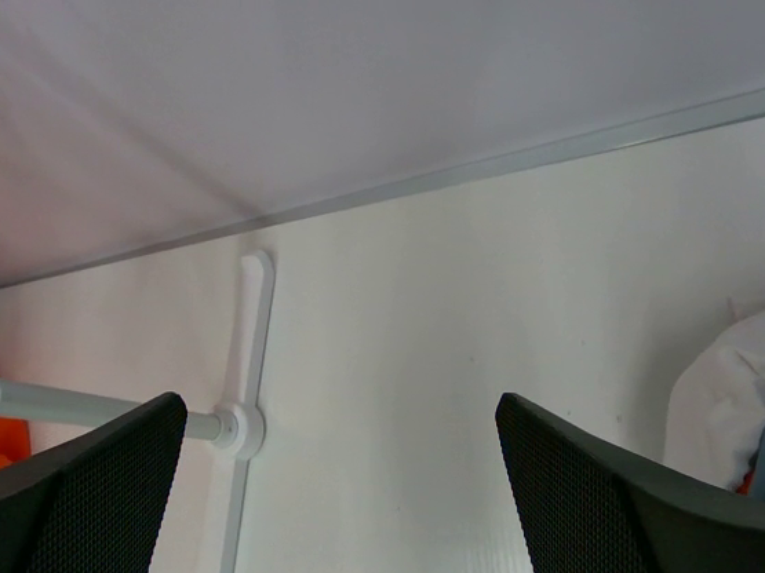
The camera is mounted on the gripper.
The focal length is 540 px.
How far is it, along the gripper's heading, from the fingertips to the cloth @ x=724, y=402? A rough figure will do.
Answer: about 8 cm
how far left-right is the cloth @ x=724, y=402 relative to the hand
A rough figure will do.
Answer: 21 cm to the right
